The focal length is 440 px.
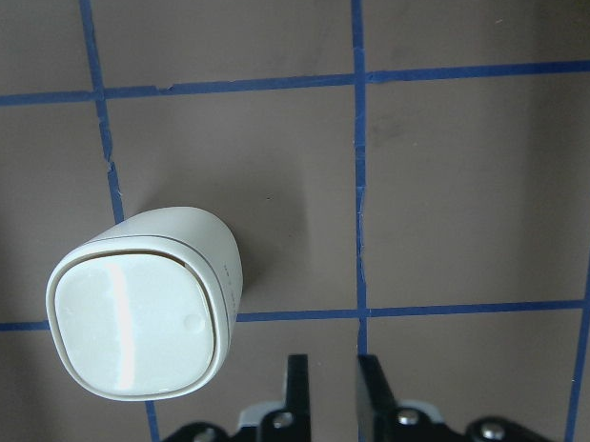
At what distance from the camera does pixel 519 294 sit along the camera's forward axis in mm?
456

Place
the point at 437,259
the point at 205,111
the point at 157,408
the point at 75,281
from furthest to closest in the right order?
1. the point at 157,408
2. the point at 437,259
3. the point at 205,111
4. the point at 75,281

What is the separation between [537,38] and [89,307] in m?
0.434

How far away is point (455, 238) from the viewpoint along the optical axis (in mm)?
441

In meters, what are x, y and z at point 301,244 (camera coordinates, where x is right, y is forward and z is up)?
(0.007, 0.447, -0.024)

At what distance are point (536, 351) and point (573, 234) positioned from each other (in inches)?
5.32

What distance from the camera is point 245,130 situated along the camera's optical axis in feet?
1.367

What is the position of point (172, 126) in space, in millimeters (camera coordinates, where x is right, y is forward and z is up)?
(-115, 417, 89)

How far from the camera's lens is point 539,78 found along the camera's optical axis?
39.6cm

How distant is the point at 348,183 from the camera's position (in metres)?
0.428

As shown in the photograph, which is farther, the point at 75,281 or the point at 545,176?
the point at 545,176

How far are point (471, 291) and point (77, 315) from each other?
36.7 cm

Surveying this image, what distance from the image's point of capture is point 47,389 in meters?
0.503

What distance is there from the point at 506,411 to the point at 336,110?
15.23 inches

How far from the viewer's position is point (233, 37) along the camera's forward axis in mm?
394

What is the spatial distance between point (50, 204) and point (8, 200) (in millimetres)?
43

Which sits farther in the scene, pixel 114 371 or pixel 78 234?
pixel 78 234

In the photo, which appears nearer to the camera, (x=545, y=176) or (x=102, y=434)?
(x=545, y=176)

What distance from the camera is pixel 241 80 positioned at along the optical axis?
0.404m

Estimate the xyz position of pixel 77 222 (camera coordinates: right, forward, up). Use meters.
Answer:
(-0.218, 0.445, -0.001)

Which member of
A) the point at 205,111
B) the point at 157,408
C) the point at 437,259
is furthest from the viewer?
the point at 157,408

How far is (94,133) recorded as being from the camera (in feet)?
1.375

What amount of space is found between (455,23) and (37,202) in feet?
1.410
